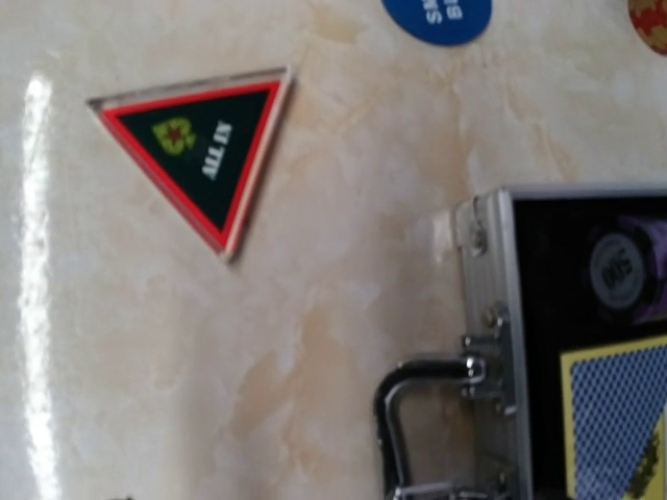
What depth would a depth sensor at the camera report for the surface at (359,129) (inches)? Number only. 7.3
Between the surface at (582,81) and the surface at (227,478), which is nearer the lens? surface at (227,478)
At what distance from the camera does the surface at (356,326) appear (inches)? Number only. 7.0
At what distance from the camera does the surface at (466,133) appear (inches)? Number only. 7.7
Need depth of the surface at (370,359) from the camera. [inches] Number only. 7.0
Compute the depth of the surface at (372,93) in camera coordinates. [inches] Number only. 7.4
